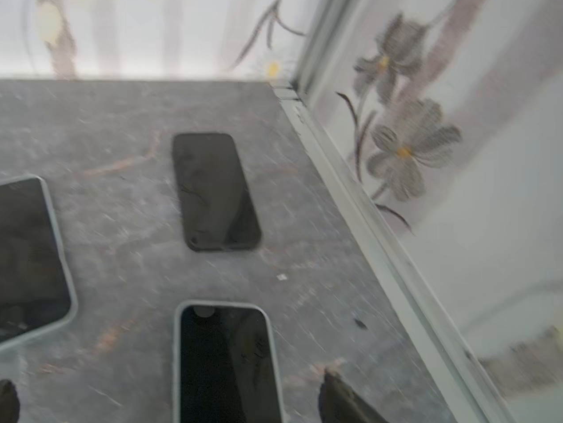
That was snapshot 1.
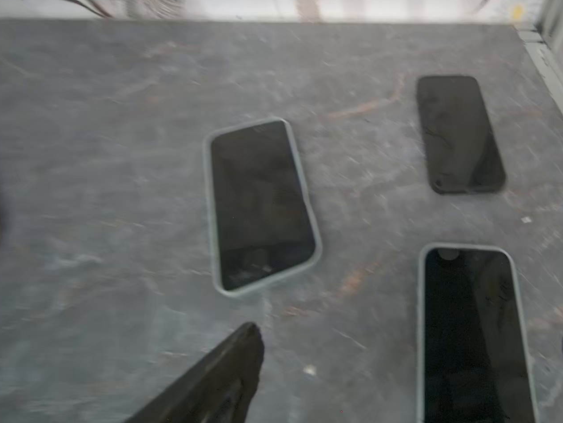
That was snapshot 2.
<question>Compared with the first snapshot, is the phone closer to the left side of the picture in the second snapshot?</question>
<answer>no</answer>
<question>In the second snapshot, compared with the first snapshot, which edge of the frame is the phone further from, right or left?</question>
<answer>left</answer>
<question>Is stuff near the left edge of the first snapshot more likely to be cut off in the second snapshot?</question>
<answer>no</answer>
